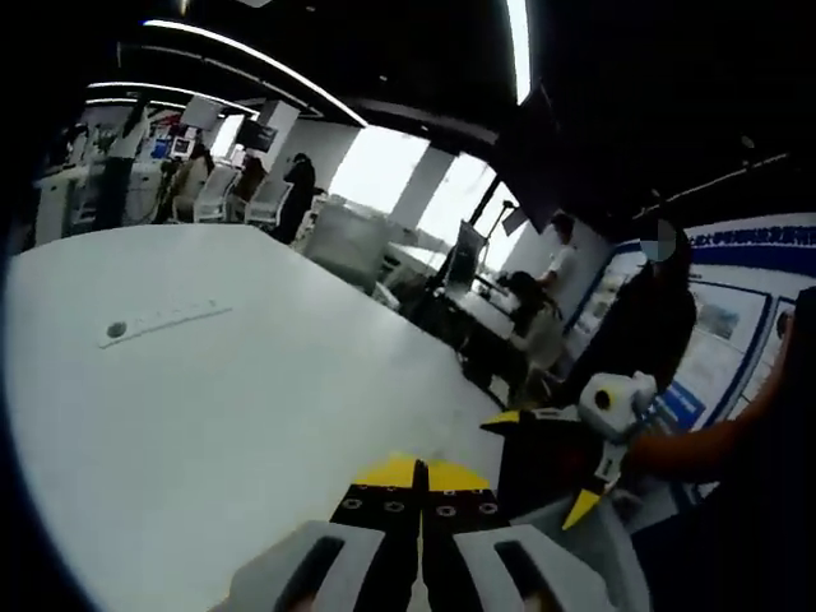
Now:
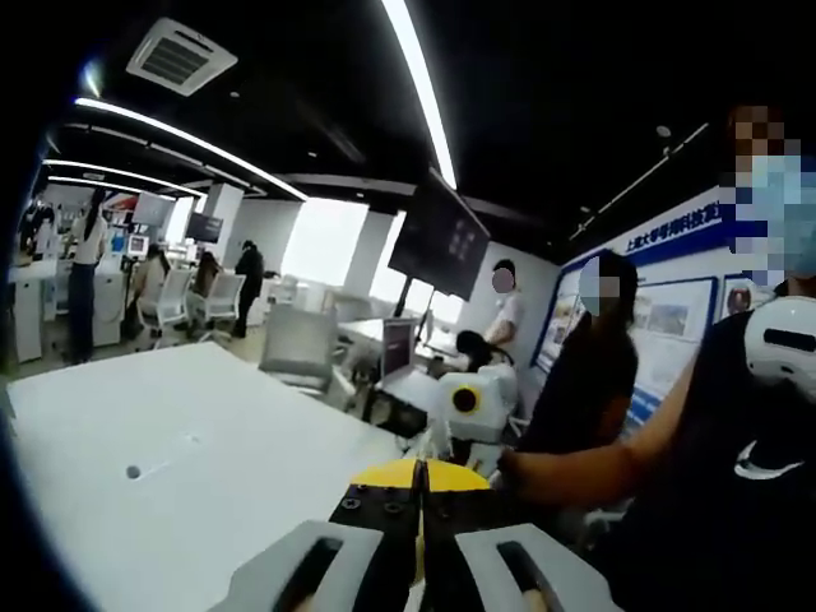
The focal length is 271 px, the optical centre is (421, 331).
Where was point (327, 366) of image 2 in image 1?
[371, 275]
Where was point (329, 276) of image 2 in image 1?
[378, 202]
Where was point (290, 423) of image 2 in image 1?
[331, 308]
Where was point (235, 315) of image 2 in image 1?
[275, 222]
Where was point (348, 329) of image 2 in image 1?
[397, 249]
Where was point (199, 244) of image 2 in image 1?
[248, 151]
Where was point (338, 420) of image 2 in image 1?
[387, 318]
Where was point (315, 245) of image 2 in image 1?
[368, 170]
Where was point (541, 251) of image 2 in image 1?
[596, 224]
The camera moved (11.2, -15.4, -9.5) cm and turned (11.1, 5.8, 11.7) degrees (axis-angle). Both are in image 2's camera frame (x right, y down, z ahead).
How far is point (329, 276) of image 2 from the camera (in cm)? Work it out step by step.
Same point in image 1: (378, 202)
Lens distortion: too large to triangulate
Depth ≈ 456.4 cm
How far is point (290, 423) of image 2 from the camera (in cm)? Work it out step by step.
Same point in image 1: (331, 308)
Lens distortion: too large to triangulate
Depth ≈ 68.2 cm
